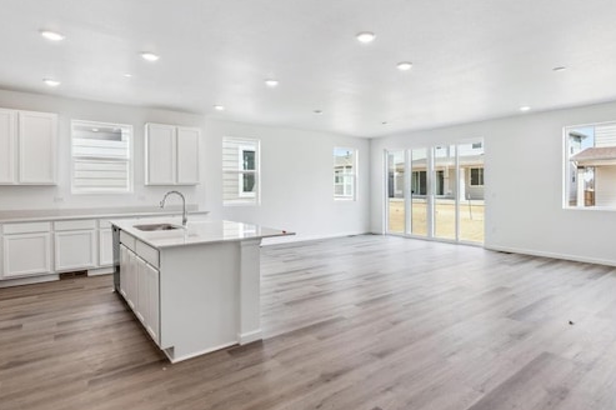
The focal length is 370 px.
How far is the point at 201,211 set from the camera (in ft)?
21.0

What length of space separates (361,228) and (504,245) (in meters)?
3.65

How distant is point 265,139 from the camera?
7962 mm

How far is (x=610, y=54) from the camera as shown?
11.4ft

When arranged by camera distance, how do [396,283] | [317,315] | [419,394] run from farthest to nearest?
[396,283]
[317,315]
[419,394]

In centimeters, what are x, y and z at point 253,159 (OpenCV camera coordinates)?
(-115, -98, 789)

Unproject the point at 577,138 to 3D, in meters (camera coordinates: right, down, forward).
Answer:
(4.73, -1.17, 6.10)

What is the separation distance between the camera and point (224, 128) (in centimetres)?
739

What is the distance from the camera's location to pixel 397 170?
9.35 m

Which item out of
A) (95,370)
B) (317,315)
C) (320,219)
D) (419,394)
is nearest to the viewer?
(419,394)

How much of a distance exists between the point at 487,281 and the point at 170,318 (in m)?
3.98

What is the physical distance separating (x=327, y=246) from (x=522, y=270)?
3.71 m

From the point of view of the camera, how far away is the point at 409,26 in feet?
9.78

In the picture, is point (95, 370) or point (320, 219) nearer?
point (95, 370)

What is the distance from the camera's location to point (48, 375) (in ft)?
8.99

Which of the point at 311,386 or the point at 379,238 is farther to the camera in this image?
the point at 379,238

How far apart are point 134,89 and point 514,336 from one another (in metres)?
5.37

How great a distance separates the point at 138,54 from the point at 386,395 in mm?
3807

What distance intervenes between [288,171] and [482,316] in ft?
18.1

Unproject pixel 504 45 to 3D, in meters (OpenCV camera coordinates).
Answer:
(1.87, -1.52, 3.33)

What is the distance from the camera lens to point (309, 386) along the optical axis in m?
2.48

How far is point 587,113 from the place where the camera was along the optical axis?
5760mm

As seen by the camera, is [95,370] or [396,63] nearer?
[95,370]
